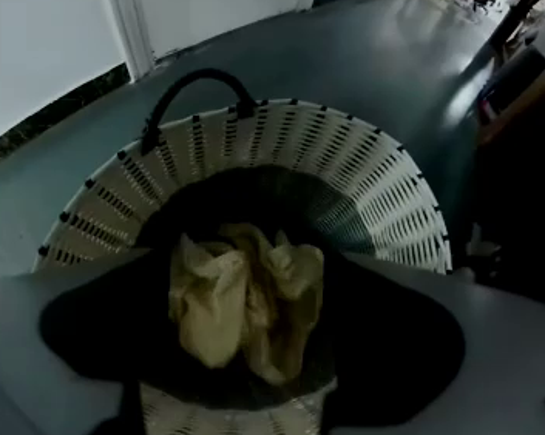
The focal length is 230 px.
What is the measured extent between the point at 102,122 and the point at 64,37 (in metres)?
0.298

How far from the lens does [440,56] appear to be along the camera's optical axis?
113.3 cm

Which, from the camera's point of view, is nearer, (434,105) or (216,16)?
(216,16)

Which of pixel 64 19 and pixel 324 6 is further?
pixel 324 6

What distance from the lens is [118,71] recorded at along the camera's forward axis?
60.6 centimetres

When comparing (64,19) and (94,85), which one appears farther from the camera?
(94,85)

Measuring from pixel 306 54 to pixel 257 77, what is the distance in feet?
0.996

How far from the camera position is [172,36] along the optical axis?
633mm

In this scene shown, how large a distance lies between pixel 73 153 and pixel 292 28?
111.4 centimetres

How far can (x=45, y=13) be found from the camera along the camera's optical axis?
0.910 feet

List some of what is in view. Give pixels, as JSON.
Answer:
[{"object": "crumpled yellowish cloth", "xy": [246, 310]}, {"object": "white slatted laundry basket", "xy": [380, 168]}]

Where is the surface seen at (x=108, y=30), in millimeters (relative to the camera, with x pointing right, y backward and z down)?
(-507, -452, -541)

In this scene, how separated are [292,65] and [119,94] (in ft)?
2.305

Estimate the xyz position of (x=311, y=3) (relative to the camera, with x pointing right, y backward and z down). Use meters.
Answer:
(0.257, -0.945, -1.165)

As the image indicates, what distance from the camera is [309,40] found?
89.9cm

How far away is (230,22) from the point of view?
2.490 feet

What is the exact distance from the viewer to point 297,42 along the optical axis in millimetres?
876

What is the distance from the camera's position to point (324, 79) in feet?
2.748
